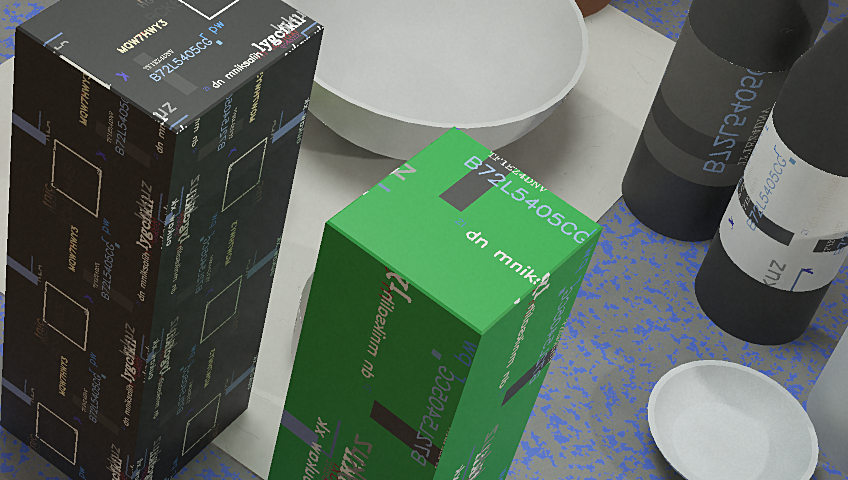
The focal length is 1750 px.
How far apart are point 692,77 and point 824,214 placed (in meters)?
0.093

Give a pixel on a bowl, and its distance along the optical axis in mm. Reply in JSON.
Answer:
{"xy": [442, 68], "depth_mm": 935}

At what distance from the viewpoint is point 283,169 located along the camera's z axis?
0.644 m

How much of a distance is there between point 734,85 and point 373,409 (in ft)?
0.939

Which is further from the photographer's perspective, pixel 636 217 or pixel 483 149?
pixel 636 217

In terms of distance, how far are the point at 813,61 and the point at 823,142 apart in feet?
0.116

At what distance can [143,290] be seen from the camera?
2.008 ft

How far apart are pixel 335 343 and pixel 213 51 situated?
0.110 metres

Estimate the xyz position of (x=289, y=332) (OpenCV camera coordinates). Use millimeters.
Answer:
(-61, 42, 793)

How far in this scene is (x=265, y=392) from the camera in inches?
30.18

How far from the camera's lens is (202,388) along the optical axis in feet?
2.290

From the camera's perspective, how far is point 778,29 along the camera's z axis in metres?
0.788

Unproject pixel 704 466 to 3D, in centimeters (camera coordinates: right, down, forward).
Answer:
(12.6, 10.2, 78.4)

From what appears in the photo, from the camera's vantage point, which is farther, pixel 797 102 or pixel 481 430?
pixel 797 102

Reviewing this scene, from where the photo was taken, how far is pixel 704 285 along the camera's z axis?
0.853 meters

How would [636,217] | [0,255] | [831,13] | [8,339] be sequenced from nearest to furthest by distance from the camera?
[8,339]
[0,255]
[636,217]
[831,13]

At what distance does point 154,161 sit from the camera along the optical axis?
0.569 metres

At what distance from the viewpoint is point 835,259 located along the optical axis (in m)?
0.812
